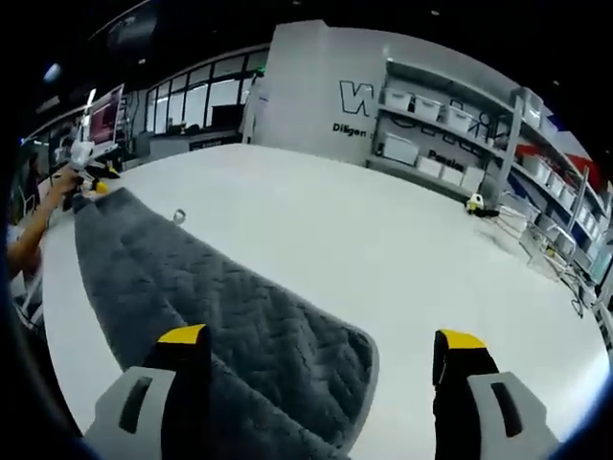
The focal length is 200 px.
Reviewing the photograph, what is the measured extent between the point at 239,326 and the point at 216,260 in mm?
104

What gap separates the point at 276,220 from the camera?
35.4cm

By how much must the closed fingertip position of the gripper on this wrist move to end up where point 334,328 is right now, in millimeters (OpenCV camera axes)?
(6, 30, 54)

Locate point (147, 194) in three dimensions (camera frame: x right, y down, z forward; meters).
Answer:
(-0.432, -0.115, 0.375)

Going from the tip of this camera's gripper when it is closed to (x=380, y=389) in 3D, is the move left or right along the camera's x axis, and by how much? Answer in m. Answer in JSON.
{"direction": "right", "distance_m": 0.044}

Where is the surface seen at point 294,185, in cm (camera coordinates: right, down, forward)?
(-6.1, -14.5, 53.5)

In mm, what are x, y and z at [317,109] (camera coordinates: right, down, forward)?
(7, -1722, 2309)

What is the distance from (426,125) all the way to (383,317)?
2.612 metres

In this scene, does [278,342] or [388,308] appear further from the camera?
[388,308]

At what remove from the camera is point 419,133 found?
6.669 ft

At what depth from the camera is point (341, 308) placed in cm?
21.3

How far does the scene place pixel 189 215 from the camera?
1.054 ft

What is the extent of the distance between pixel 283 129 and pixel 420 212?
2559mm

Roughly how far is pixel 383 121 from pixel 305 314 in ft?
8.585

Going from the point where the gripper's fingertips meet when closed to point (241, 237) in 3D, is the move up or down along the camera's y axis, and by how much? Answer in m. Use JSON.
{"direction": "up", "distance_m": 0.058}

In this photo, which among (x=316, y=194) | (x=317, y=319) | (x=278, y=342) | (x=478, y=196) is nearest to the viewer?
(x=278, y=342)

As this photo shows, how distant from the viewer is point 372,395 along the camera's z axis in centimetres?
12.7

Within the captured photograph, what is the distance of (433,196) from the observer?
0.771m

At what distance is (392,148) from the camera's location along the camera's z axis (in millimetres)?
1934

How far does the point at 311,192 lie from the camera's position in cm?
51.2

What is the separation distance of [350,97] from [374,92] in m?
0.322

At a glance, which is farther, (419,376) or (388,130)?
(388,130)

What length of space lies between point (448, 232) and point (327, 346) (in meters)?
0.466

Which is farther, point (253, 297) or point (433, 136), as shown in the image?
point (433, 136)

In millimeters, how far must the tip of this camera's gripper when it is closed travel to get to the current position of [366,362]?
67

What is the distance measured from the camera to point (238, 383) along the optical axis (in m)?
0.109

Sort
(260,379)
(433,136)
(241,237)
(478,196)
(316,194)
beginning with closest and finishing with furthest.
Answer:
(260,379), (241,237), (316,194), (478,196), (433,136)
